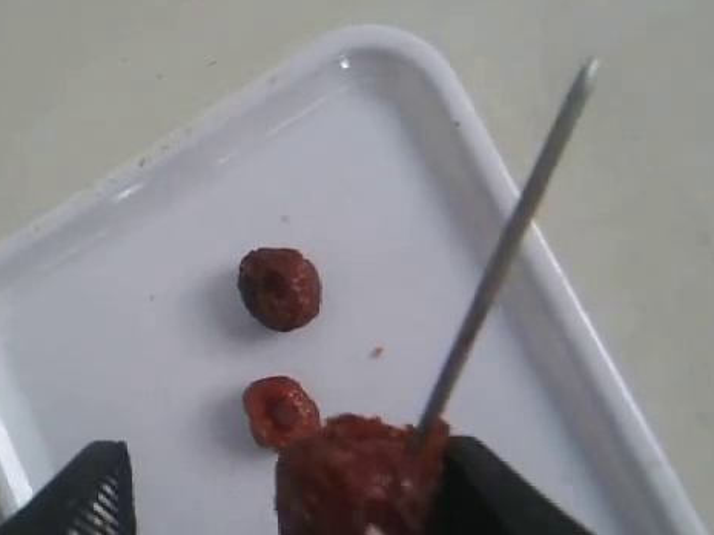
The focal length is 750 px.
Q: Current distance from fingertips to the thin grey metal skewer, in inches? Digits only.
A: 4.9
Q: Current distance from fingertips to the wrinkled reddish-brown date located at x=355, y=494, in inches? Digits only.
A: 0.7
